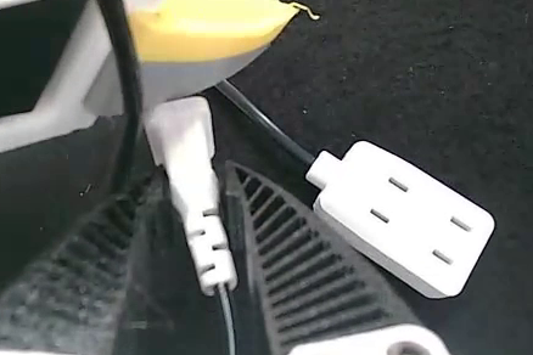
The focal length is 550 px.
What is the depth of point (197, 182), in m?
0.124
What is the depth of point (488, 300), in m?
0.176
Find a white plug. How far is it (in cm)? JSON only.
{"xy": [410, 224], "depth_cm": 16.9}
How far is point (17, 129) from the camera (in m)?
0.105
